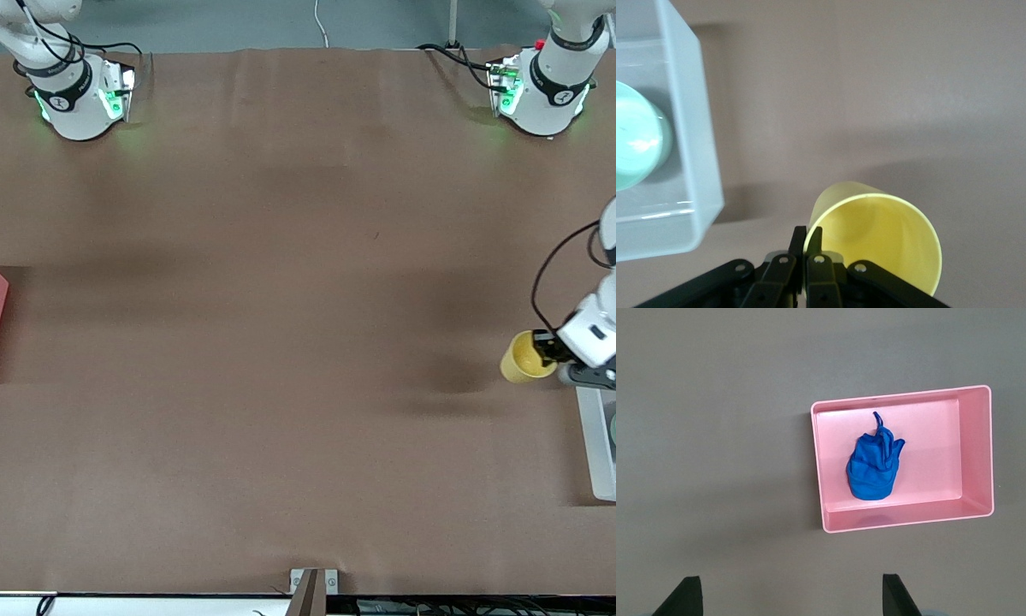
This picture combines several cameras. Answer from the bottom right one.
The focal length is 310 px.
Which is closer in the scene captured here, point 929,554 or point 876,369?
point 876,369

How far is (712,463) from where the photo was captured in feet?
2.099

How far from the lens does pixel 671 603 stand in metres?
0.120

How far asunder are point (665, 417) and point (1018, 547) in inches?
32.11

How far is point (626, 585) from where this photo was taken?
66.5cm

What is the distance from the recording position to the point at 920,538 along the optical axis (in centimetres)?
67.5

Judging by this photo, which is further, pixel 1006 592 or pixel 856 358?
pixel 1006 592

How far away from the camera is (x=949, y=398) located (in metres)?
0.635

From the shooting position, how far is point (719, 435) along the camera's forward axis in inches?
24.94

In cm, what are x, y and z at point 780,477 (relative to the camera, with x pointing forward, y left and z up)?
(64.9, 8.7, -3.4)

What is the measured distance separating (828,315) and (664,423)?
15.73 inches

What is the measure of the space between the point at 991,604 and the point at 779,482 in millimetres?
559

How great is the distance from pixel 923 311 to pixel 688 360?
1.581 feet

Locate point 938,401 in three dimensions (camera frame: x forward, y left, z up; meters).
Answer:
(0.639, -0.242, 0.125)

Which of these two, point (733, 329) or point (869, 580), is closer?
point (733, 329)

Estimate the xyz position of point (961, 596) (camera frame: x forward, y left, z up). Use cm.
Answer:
(69.4, -32.0, -30.7)

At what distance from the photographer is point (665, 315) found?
602 mm

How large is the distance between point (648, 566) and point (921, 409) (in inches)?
26.99

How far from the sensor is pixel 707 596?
674 mm

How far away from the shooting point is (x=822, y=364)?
0.624 m

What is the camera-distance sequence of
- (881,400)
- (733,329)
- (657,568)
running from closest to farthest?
1. (881,400)
2. (733,329)
3. (657,568)

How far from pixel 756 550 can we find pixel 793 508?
0.126 metres

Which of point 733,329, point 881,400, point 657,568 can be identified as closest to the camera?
point 881,400
